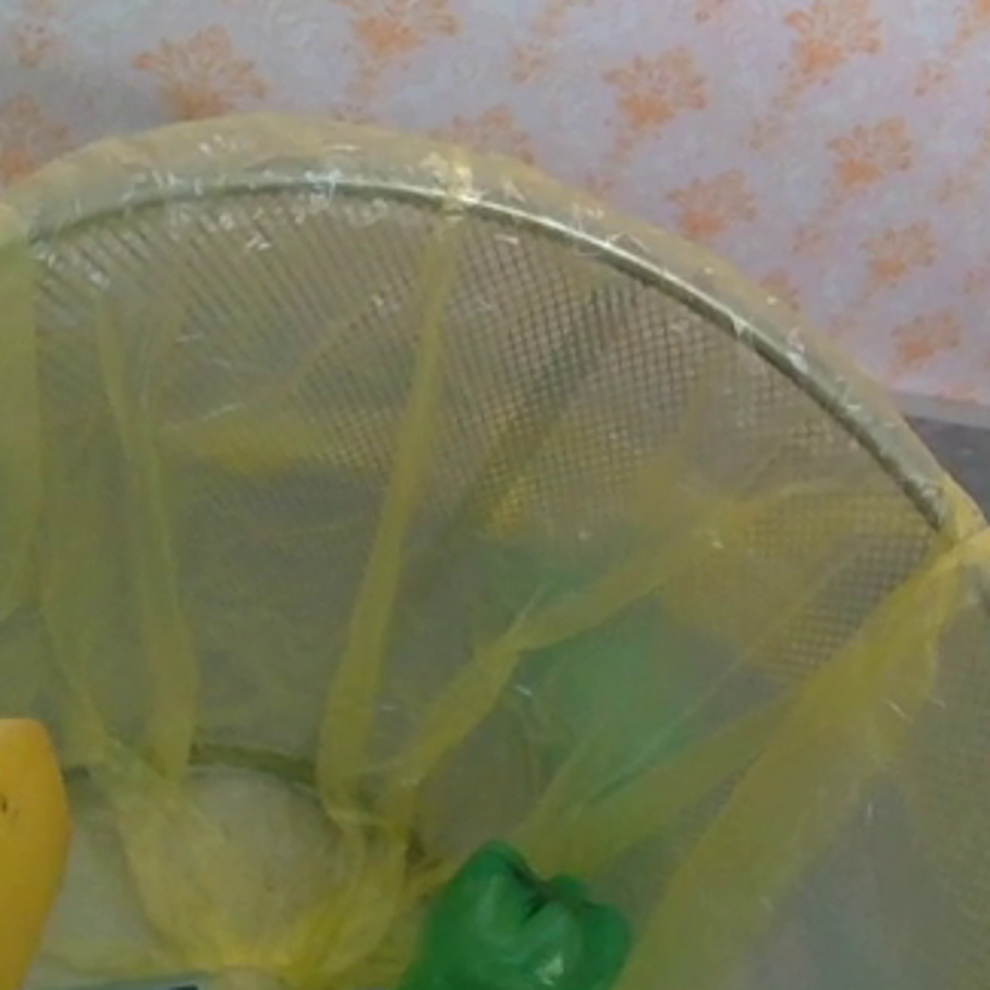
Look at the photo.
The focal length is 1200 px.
gripper left or right of the green bottle located at x=504, y=958?

Right

Picture-wise, does getting the bin located at x=668, y=360 to the green bottle located at x=504, y=958 require moving it down or up?

Down

Someone wants to drag the green bottle located at x=504, y=958 to the bin located at x=668, y=360. Do they drag it right or left in the picture?

Right

Will moving the gripper forward by 40 centimeters overshoot the bin located at x=668, y=360 at the fingertips?

Yes

Does pushing the gripper 30 centimeters ahead make its fingertips overshoot the green bottle located at x=504, y=958?

Yes

